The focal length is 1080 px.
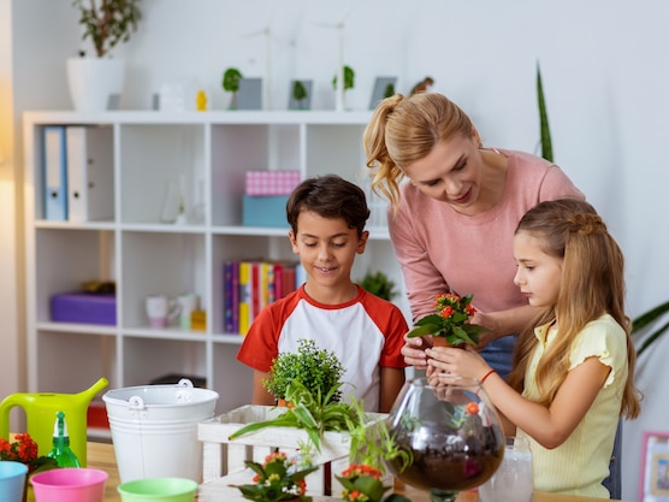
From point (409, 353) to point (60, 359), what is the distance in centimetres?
258

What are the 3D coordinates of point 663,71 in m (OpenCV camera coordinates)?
(1.12, -0.61, 3.68)

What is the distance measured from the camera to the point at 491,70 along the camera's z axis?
386 centimetres

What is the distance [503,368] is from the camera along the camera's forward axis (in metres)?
2.62

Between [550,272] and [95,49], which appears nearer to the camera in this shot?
[550,272]

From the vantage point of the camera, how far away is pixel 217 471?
1.62 m

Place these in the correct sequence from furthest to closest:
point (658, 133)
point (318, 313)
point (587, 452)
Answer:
1. point (658, 133)
2. point (318, 313)
3. point (587, 452)

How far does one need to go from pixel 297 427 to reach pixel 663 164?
2.49 m

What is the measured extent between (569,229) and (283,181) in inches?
79.3

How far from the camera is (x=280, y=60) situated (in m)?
4.15

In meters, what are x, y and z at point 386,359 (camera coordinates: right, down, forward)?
(0.11, 0.23, 2.34)

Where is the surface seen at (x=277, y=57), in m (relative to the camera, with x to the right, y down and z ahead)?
(-0.22, -0.75, 4.16)

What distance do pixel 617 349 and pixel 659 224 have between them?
192cm

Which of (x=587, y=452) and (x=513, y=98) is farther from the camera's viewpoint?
(x=513, y=98)

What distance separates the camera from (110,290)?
14.4 feet

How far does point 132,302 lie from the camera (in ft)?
13.6

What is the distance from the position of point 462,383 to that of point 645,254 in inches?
96.6

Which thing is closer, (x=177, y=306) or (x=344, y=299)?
(x=344, y=299)

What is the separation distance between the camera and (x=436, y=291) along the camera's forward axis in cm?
252

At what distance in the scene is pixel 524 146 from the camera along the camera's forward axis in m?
3.85

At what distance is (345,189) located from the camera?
2.35 metres

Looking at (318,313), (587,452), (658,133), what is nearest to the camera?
(587,452)

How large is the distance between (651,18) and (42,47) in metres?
2.30
